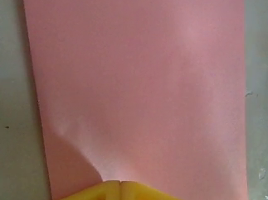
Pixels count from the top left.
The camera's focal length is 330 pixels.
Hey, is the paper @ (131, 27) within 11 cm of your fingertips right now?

Yes

